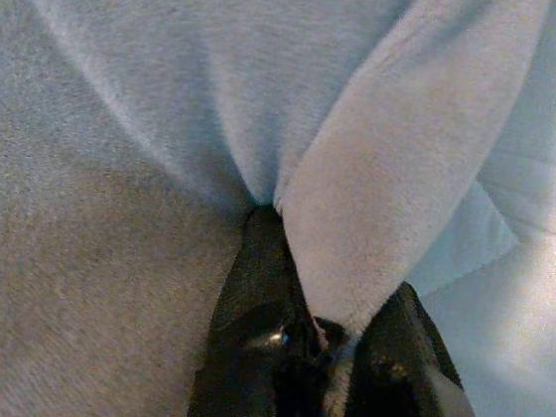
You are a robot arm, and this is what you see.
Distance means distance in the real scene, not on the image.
How far apart, point to point, are the spot at 369,139 and the spot at 430,135?

9 mm.

Q: distance between the spot at 43,314 and the spot at 408,128?

68 mm.

Please tell me the depth of the spot at 369,139 as seen from the camera.

64 mm.

distance from the spot at 131,208 to the spot at 259,147?

28 mm.

i need the depth for the spot at 43,314

70 mm.

Quick one: depth of the spot at 408,128?

63 mm.

please estimate depth for the spot at 430,135

63 mm.

Give the depth of the spot at 259,147 relative to the camera.

77 mm.

